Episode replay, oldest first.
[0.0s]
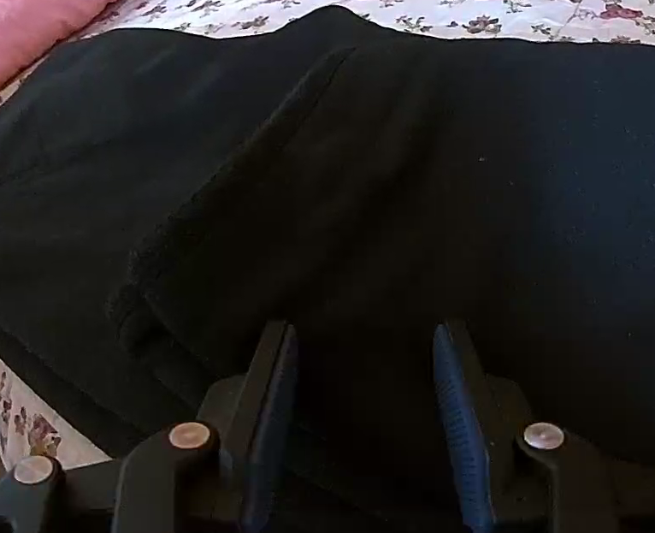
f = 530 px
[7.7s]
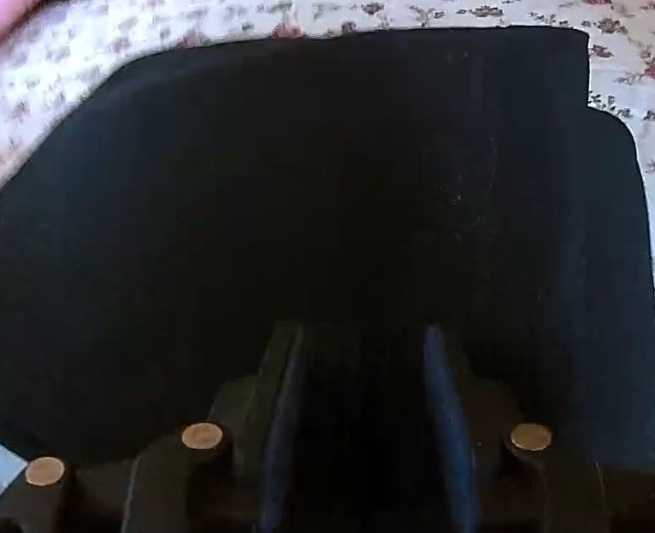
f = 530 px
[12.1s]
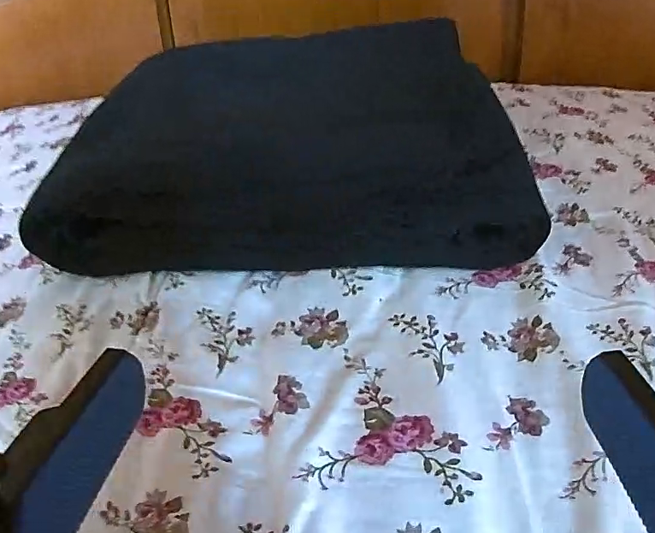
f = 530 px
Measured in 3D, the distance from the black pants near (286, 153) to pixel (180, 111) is 0.10 m.
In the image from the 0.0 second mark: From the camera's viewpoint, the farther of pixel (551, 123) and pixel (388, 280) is pixel (551, 123).
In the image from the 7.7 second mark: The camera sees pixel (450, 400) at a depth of 0.09 m.
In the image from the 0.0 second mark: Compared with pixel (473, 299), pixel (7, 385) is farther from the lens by 0.06 m.
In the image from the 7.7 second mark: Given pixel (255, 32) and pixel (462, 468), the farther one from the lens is pixel (255, 32).
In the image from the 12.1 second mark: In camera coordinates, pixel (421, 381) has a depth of 0.22 m.
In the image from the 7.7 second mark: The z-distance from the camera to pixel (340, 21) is 0.38 m.
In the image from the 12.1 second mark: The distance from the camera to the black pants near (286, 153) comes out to 0.26 m.
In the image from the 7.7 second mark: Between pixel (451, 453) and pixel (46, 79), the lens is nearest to pixel (451, 453).
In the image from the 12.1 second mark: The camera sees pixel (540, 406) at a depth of 0.20 m.
